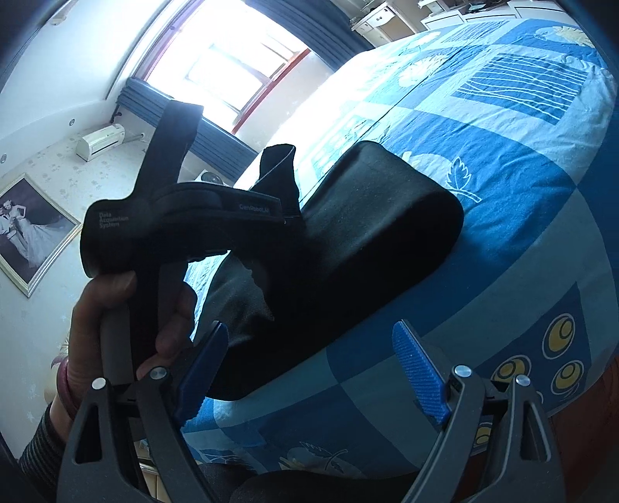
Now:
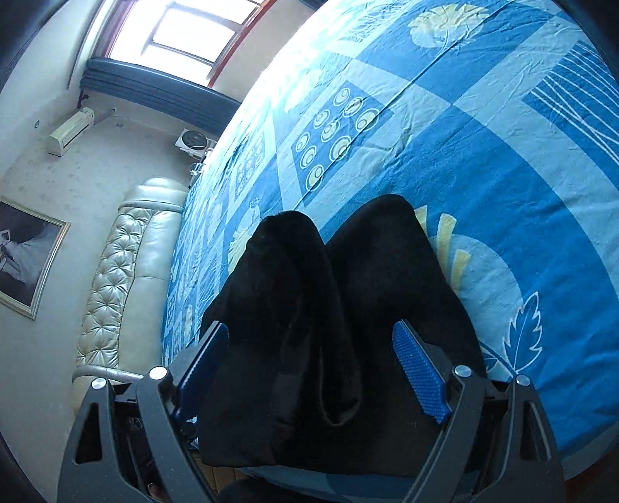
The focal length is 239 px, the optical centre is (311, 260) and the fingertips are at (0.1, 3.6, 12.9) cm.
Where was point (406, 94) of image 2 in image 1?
[389, 112]
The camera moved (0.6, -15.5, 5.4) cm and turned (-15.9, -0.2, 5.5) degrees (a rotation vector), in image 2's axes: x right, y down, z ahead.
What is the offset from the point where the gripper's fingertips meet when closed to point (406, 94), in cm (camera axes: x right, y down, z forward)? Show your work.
Same point in image 1: (389, 112)
Lens distortion: too large to triangulate
Estimated depth ≈ 17.3 cm
Right of the camera ≈ 9.0 cm
Down from the camera ≈ -15.9 cm
From the fingertips = (right, down, depth) − fingertips = (9.0, -15.9, 17.3) − (0.1, 3.6, 12.9) = (8.9, -19.5, 4.4) cm
If I closed now, would that point be between the fingertips? no
